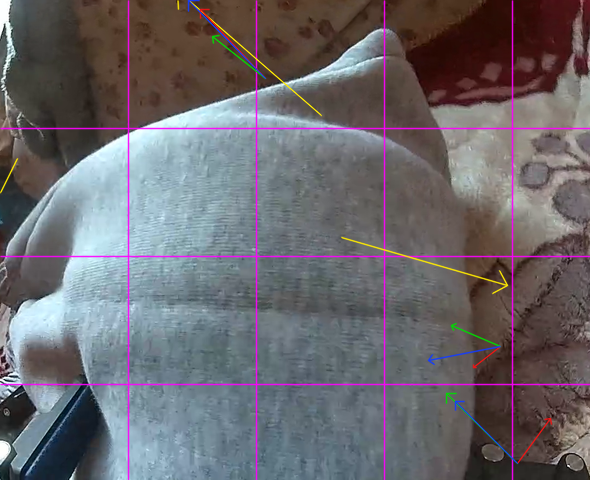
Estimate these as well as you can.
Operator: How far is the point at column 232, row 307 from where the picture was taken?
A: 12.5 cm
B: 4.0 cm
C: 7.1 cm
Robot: C
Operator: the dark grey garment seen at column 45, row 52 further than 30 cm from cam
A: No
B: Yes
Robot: B
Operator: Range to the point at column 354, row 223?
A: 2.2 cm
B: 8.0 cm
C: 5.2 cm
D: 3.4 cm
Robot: B
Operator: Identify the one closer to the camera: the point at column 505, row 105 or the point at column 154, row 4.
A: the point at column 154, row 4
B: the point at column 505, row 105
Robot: B
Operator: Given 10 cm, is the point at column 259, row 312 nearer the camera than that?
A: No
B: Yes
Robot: B
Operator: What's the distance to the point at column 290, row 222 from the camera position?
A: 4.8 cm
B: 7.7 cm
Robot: B
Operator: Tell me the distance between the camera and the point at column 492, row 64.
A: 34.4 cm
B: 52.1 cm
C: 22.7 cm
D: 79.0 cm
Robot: C
